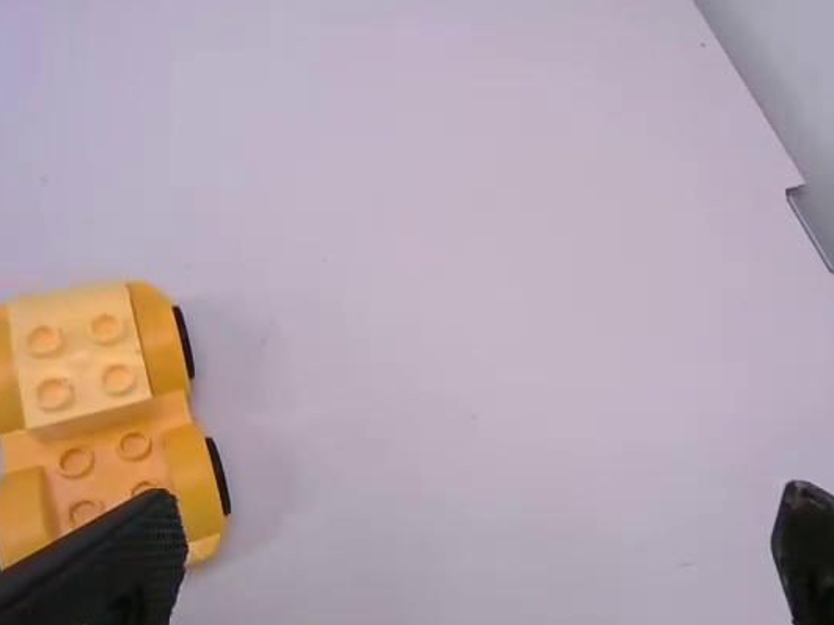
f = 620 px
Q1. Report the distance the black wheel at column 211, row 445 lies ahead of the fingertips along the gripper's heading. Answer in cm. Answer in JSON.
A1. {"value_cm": 8.9}

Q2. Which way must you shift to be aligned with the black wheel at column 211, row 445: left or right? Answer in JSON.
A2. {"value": "left"}

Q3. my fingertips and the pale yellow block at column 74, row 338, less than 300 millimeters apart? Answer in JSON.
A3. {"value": true}

